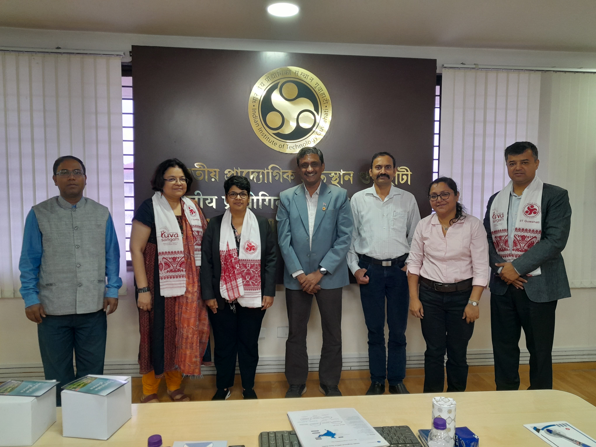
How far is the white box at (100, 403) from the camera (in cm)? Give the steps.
Edge pixels: (61, 407), (131, 407)
True size: about 20.7 cm
Size in the image = 131 - 61 = 70 px
Focal length: about 460 px
Distance from the camera = focal length * true size / size in the image = 460 * 20.7 / 70 = 136.0 cm
